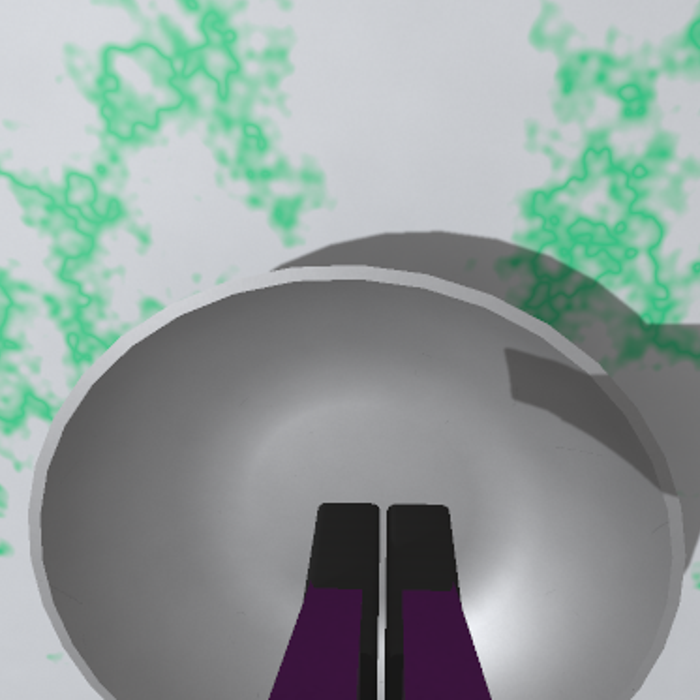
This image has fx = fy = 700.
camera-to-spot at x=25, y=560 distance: 22.1 cm.
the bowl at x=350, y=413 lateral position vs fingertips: 1.0 cm to the left.
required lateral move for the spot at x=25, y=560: Left.
